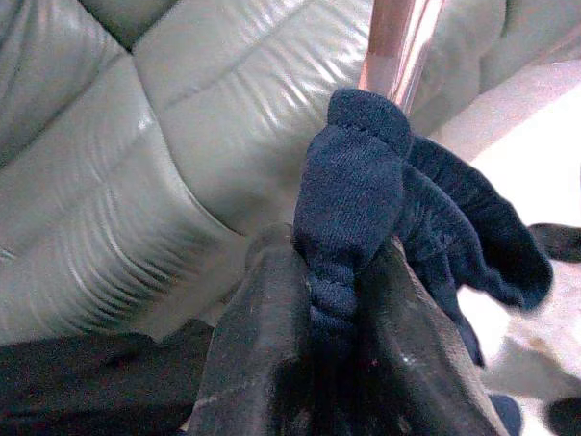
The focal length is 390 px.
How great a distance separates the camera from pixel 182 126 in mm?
640

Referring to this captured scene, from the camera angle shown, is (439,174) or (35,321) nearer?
(439,174)

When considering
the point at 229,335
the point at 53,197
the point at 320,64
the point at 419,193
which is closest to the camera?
the point at 229,335

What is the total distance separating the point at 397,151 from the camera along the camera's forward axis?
79 mm

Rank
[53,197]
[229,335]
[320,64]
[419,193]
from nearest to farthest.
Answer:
[229,335] → [419,193] → [320,64] → [53,197]

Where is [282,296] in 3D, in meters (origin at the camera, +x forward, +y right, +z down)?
(0.064, -0.001, 0.013)

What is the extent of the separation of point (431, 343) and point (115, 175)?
0.685m

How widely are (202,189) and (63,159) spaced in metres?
0.381

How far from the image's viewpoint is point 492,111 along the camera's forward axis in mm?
833

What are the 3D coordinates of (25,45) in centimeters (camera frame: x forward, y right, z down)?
(78.6, -52.8, -34.3)

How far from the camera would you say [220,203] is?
22.74 inches

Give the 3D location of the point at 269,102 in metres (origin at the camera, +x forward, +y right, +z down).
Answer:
(0.577, -0.030, -0.169)

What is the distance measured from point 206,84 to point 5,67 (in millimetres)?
448

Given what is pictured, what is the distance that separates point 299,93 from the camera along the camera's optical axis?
1.857 ft

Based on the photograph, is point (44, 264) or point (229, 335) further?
point (44, 264)

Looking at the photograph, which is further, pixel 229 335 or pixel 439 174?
pixel 439 174

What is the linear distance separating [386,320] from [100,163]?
74.3cm

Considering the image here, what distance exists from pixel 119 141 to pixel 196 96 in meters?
0.168

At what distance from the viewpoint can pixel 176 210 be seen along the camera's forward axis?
0.572 metres

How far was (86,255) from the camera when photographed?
23.60 inches

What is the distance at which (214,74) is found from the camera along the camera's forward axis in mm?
666

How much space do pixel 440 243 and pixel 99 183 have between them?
68.8 cm

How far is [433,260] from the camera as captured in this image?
0.344 feet
